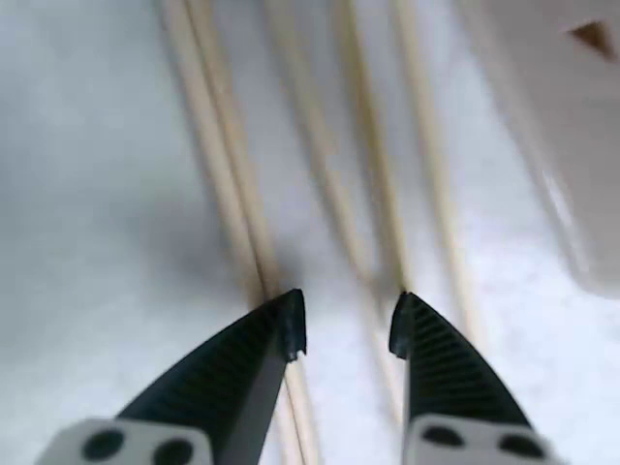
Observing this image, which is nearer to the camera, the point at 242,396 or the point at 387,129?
the point at 242,396

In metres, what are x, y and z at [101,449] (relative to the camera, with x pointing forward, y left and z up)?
(0.073, 0.037, -0.036)

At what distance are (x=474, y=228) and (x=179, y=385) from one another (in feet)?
0.359

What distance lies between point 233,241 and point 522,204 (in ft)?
0.331

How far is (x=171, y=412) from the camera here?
0.087 meters

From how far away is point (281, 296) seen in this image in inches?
5.10

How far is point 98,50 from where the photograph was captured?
122mm

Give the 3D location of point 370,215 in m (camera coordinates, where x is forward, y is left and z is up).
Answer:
(0.148, -0.017, 0.006)

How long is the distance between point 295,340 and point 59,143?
90mm

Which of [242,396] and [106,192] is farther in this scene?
[106,192]

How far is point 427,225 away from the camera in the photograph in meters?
0.153

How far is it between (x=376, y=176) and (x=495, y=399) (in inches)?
3.15

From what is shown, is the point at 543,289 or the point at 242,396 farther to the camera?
the point at 543,289

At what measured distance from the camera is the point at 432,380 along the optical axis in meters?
0.094

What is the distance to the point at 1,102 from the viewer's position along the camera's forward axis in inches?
4.77

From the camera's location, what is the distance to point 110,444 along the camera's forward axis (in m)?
0.074

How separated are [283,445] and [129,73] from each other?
0.433 feet

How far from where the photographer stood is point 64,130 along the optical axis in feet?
0.419

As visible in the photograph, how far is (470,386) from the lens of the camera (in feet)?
0.299

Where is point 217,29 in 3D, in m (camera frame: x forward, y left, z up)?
(0.127, 0.030, 0.059)

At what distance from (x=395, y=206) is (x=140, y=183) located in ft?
0.269
